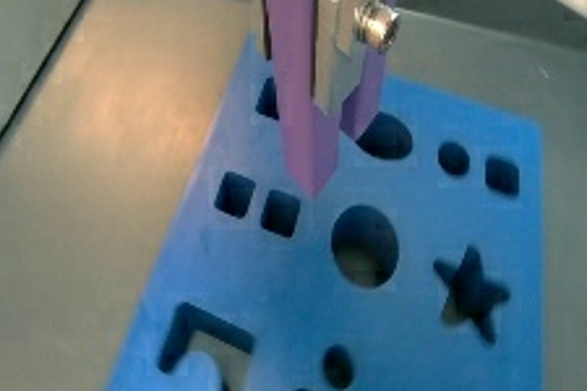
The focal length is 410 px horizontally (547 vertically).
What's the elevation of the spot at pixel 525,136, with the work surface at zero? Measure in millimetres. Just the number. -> 51
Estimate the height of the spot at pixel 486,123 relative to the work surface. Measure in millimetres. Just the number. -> 51
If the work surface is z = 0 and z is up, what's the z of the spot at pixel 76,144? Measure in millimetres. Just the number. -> 0
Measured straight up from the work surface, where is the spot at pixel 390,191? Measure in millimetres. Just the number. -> 50
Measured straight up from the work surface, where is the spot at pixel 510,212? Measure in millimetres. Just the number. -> 51
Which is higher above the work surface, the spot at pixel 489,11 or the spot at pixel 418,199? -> spot at pixel 418,199
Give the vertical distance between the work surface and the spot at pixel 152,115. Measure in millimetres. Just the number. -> 0
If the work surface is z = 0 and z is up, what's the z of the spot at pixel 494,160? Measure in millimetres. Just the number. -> 47
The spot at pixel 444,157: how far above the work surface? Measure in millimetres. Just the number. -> 39
